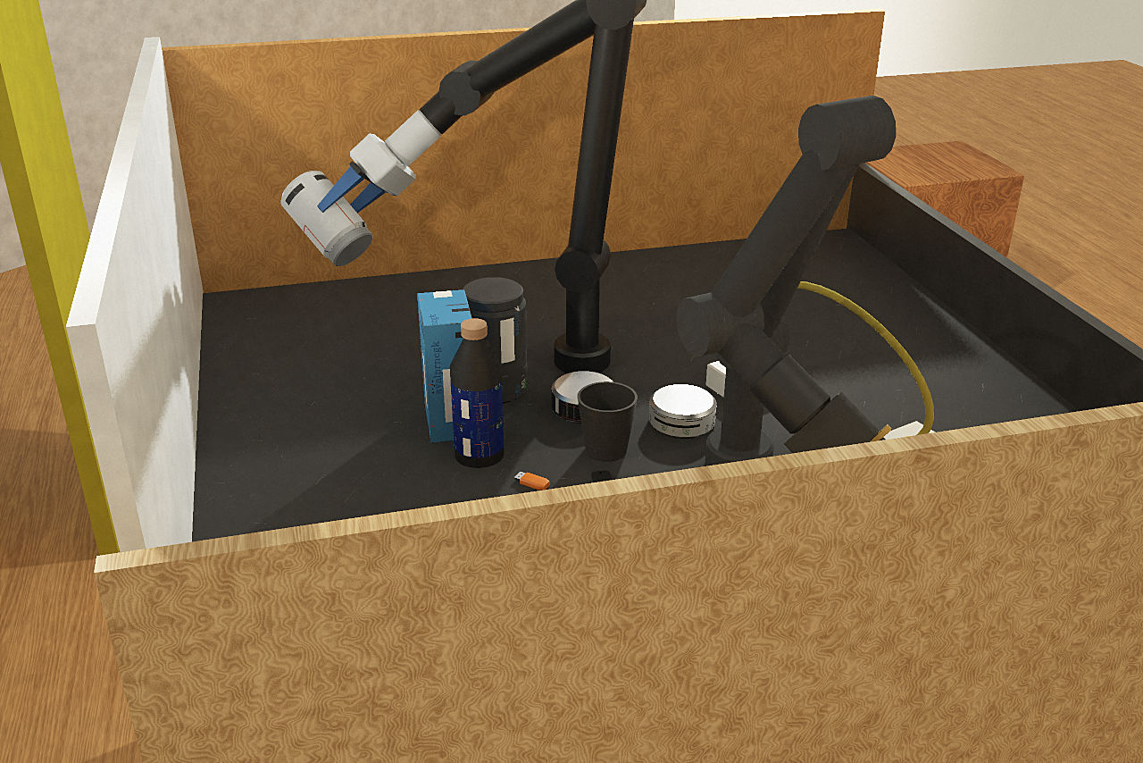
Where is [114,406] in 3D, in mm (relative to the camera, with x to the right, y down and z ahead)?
(-349, 19, 871)

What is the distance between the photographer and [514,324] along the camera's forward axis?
1459 mm

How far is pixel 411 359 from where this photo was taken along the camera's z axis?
161.8cm

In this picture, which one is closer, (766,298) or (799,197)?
(799,197)

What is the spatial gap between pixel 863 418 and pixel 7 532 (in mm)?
2298

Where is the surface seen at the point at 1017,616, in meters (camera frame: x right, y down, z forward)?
(0.431, 0.227, 1.101)

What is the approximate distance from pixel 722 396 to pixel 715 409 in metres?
0.083

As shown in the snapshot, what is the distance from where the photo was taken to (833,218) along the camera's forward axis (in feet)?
6.741

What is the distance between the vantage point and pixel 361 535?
861 mm

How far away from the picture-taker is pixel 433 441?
1427mm

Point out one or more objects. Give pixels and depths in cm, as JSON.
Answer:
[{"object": "box", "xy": [440, 355], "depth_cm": 136.9}, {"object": "bottle", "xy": [477, 398], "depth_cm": 133.1}]

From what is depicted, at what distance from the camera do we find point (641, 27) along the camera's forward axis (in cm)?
179.6

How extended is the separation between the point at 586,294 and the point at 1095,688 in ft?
2.510

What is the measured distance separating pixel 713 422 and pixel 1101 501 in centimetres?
50.5

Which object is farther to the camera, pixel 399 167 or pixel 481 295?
pixel 399 167

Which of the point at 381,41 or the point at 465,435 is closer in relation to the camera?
the point at 465,435

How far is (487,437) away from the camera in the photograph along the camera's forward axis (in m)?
1.360

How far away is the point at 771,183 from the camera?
6.523 ft
